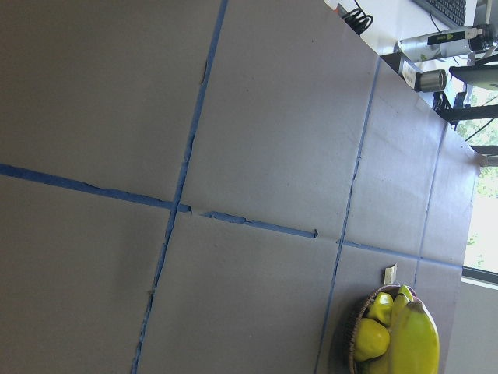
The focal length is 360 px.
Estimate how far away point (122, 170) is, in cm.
40.6
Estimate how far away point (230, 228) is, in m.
0.523
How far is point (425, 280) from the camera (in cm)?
104.1
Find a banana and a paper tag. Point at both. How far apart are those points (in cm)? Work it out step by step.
Banana: pixel (414, 348), depth ≈ 68.0 cm
Paper tag: pixel (408, 73), depth ≈ 94.1 cm
Difference across the image ≈ 61.0 cm
Depth difference = 94.1 - 68.0 = 26.1 cm
Total distance = √(difference across the image² + depth difference²) = √(61.0² + 26.1²) = 66.3 cm
